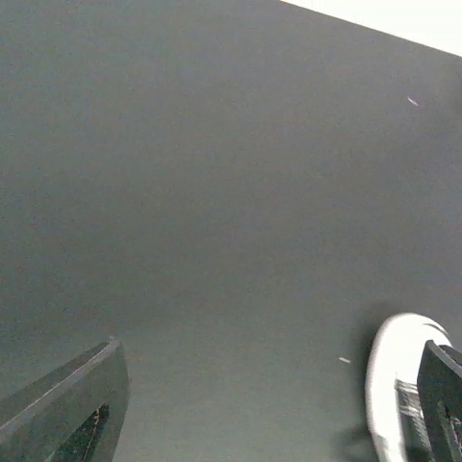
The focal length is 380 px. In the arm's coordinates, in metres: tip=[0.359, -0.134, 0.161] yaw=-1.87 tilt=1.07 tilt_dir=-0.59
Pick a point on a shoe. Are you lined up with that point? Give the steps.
Shoe: at (396, 419)
Where the gripper would land, going straight down: (150, 418)
Offset right in the picture ≈ 0.155 m
Offset up in the picture ≈ 0.005 m
Picture right, in the arm's axes = (cos(yaw), sin(yaw)) = (cos(-1.87), sin(-1.87)) = (-0.295, -0.956)
Picture up, in the arm's axes = (-sin(yaw), cos(yaw)) = (0.956, -0.295)
Move = offset right * picture right + offset up * picture up = 0.155 * (-0.295, -0.956) + 0.005 * (0.956, -0.295) = (-0.041, -0.150) m
New position = tip + move = (0.359, -0.134) + (-0.041, -0.150) = (0.318, -0.284) m
Distance to move = sqrt((-0.041)^2 + (-0.150)^2) = 0.156 m
Lined up (within 0.02 m)? 0.156 >= 0.02, so no
